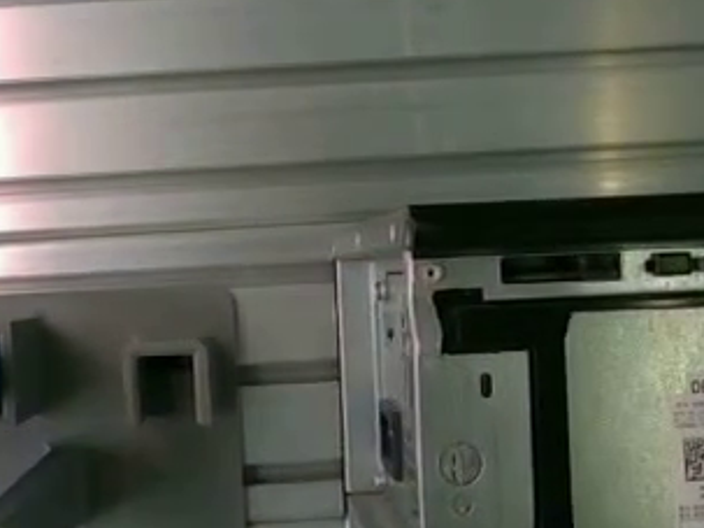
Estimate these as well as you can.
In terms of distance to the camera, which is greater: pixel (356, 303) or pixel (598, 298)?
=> Pixel (356, 303).
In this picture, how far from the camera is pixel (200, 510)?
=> 359 mm.
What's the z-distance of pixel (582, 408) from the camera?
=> 219 mm.
